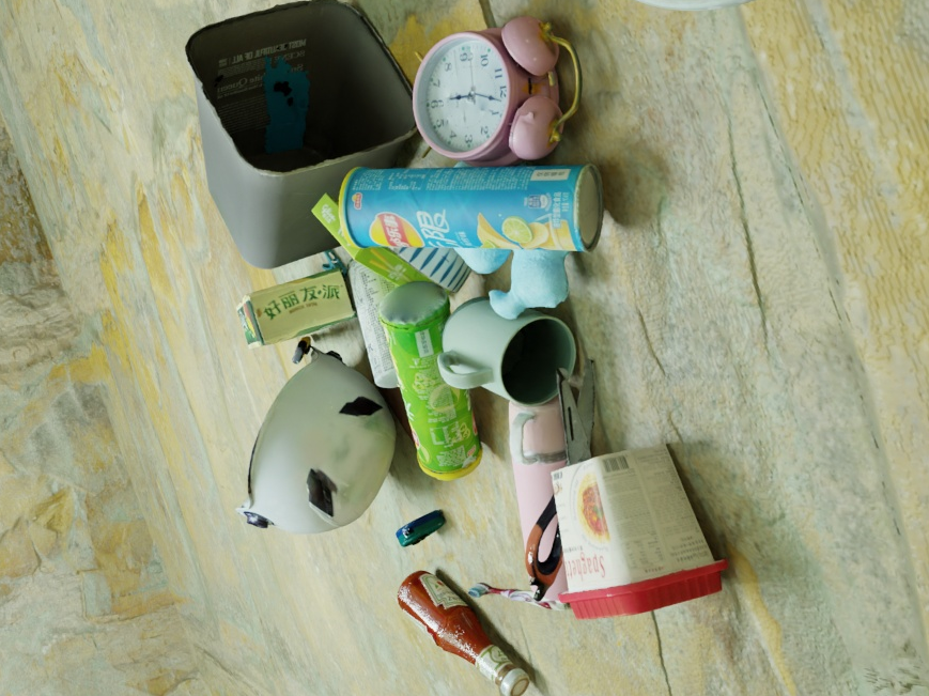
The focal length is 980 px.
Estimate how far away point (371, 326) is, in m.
1.05
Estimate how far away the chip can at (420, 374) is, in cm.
100.1
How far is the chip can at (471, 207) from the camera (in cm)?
81.1
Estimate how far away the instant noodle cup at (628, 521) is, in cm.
81.2
